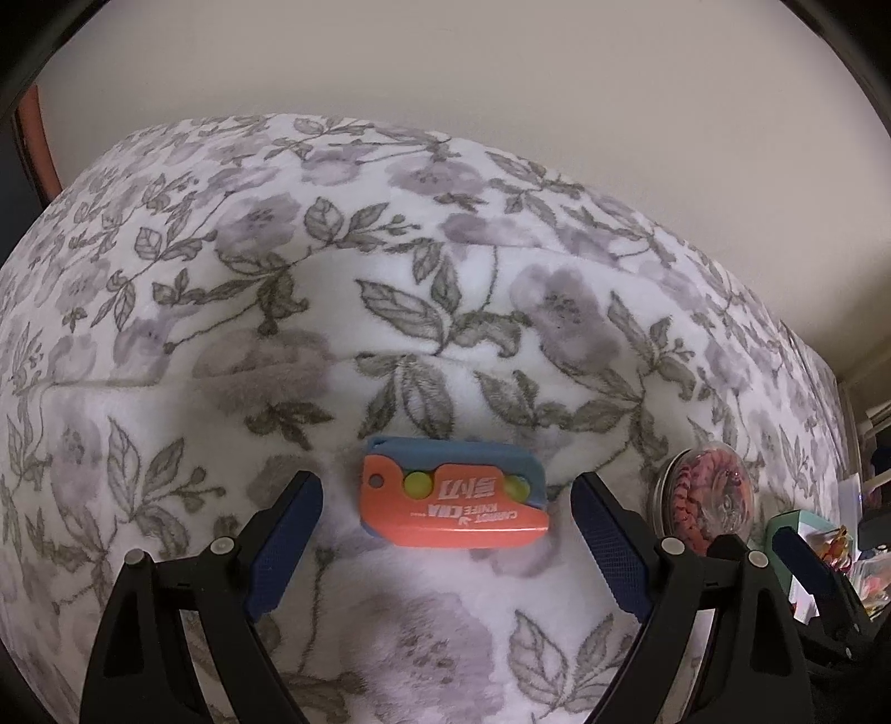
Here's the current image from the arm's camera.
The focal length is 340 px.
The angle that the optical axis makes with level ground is 60°.
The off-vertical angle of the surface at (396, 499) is 84°.
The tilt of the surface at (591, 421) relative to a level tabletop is 0°.
